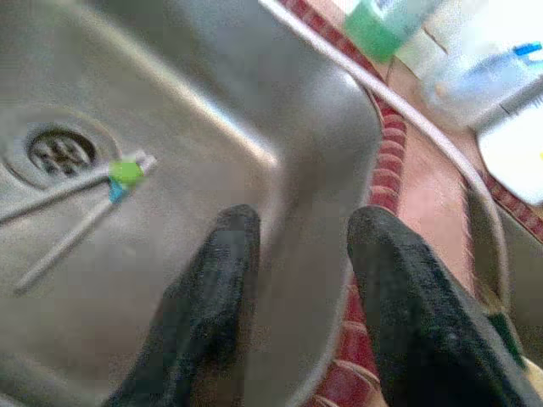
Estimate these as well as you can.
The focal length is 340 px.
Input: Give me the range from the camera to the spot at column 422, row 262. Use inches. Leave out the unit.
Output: 2.7
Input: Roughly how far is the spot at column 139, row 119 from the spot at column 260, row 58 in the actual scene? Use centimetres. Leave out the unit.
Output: 13.7
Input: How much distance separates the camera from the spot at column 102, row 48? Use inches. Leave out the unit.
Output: 13.6
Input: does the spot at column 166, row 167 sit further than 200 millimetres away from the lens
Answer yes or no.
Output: yes
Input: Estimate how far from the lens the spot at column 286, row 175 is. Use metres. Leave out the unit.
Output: 0.348
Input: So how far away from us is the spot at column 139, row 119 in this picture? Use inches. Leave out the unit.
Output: 13.5
